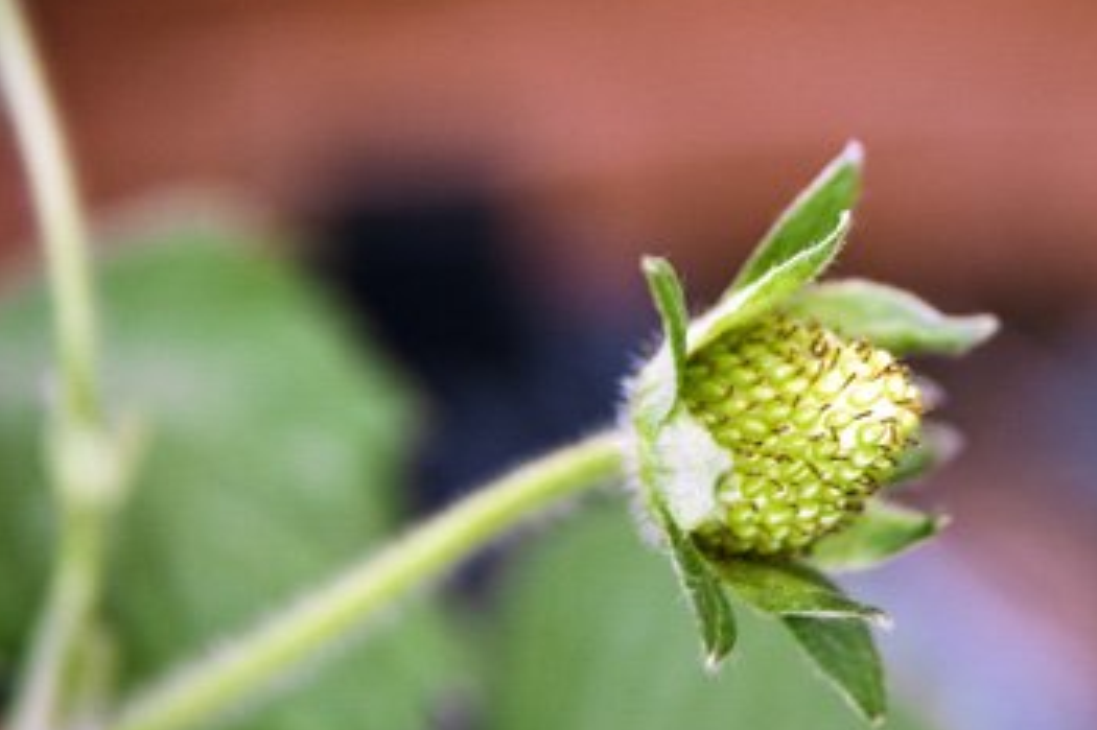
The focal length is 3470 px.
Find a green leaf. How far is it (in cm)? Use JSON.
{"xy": [681, 546], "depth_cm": 13.9}
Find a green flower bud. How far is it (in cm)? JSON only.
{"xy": [797, 430], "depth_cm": 14.6}
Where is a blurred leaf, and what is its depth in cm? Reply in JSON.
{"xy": [891, 318], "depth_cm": 15.1}
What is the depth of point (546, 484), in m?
0.143
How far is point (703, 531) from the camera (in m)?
0.145
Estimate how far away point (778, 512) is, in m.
0.145
